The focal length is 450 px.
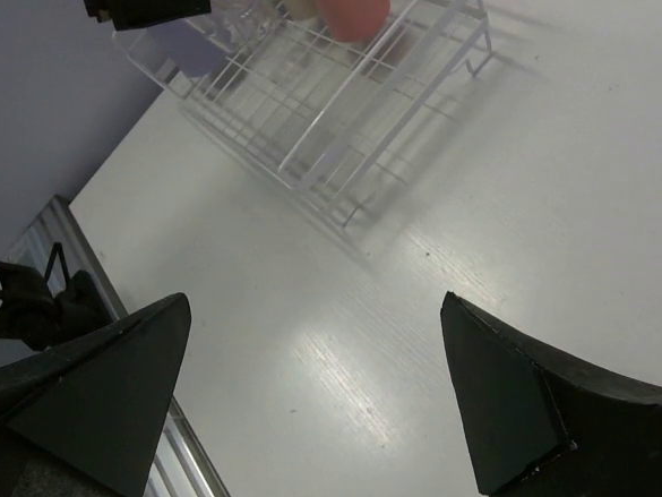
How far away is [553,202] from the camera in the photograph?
0.408 metres

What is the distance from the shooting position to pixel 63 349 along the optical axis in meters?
0.096

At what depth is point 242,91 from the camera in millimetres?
654

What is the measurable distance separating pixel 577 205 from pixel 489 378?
354 millimetres

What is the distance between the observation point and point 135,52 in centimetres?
70.4

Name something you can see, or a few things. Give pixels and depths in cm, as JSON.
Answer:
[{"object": "bare table", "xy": [467, 230], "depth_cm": 43.6}]

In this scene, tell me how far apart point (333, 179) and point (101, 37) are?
0.458m

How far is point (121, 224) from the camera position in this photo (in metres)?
0.678

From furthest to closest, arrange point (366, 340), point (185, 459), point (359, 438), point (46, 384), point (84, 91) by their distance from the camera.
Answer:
1. point (84, 91)
2. point (185, 459)
3. point (366, 340)
4. point (359, 438)
5. point (46, 384)

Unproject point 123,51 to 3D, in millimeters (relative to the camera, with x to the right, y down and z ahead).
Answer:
(-300, -286, 639)

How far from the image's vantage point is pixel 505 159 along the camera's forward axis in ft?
1.453

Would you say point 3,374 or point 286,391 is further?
point 286,391

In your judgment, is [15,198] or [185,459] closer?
[185,459]

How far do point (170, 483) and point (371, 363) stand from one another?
0.887 feet

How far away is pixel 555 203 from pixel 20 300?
57.5 cm

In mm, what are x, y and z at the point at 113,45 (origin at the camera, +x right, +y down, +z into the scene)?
(-342, -319, 694)

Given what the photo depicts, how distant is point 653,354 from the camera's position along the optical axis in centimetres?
33.8

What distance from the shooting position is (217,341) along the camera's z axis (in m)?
0.526
